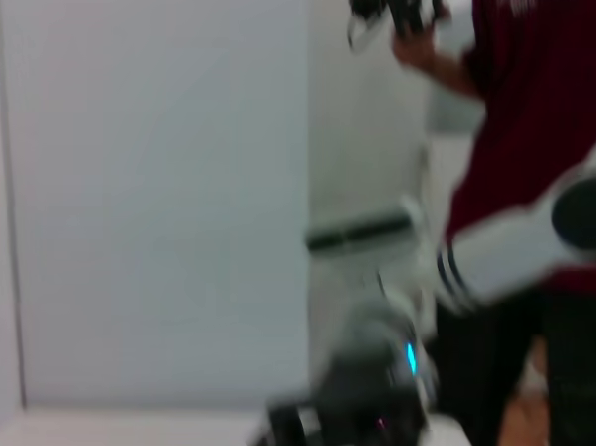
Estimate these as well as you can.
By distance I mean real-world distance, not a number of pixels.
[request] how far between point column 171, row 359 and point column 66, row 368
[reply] 5.5 inches
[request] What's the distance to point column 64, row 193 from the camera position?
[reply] 30.2 inches
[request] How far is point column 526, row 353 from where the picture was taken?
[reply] 38.4 inches
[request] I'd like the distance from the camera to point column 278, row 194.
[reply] 30.6 inches
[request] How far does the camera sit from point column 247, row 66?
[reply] 30.1 inches
